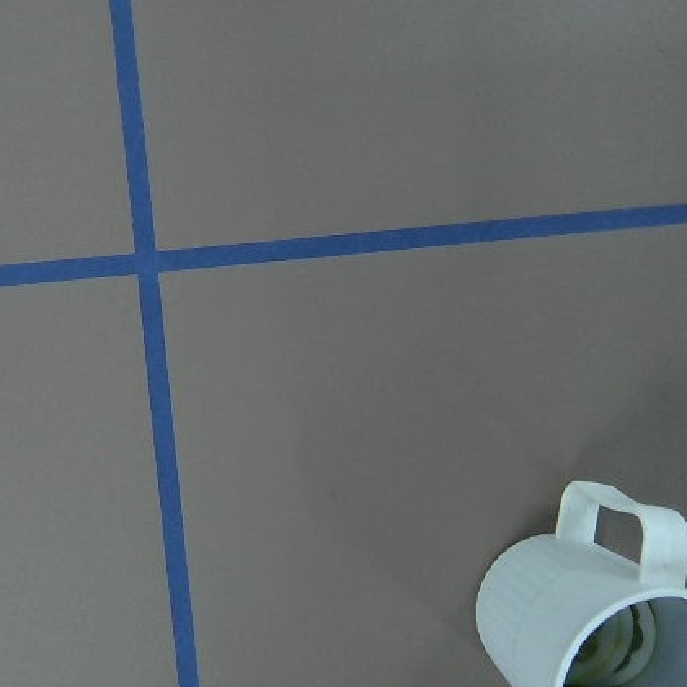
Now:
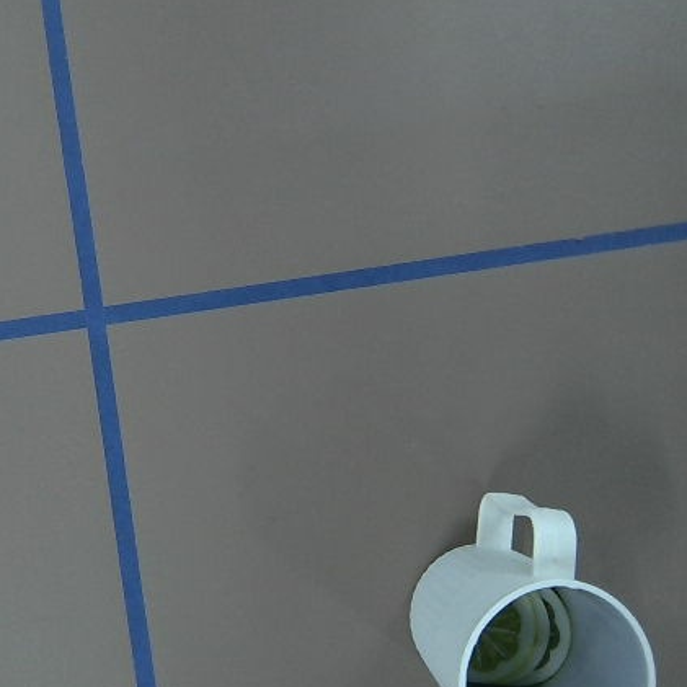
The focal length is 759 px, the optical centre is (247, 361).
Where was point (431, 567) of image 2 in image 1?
[503, 556]
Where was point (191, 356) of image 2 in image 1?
[252, 312]
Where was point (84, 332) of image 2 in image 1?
[133, 279]
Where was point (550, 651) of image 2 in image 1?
[632, 654]
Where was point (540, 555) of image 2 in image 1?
[650, 560]
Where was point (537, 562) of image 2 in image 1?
[646, 567]
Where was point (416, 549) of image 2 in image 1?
[487, 536]
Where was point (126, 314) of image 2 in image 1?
[182, 261]
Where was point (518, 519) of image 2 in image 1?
[603, 511]
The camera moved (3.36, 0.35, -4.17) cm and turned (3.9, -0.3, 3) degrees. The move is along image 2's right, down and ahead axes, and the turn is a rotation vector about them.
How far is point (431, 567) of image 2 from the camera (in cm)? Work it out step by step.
Same point in image 1: (503, 556)
Lens distortion: small
With the camera's turn undone = (503, 556) rotated by (-3.9, 0.3, -3) degrees = (524, 598)
Shift in x = 524 − 431 = 93 px
Pixels from centre = 524 − 247 = 277 px
Depth = (focal length × move right − pixels from centre × move ahead) / shift = (759 × 3.36 − 277 × (-4.17)) / 93 = (2550.24 − (-1155.09)) / 93 = 3705.33 / 93 = 39.8 cm
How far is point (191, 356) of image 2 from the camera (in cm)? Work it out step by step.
Same point in image 1: (252, 312)
Lens distortion: small
With the camera's turn undone = (252, 312) rotated by (-3.9, 0.3, -3) degrees = (255, 363)
Shift in x = 255 − 191 = 64 px
Pixels from centre = 255 − 247 = 8 px
Depth = (focal length × move right − pixels from centre × move ahead) / shift = (759 × 3.36 − 8 × (-4.17)) / 64 = (2550.24 − (-33.36)) / 64 = 2583.6 / 64 = 40.4 cm
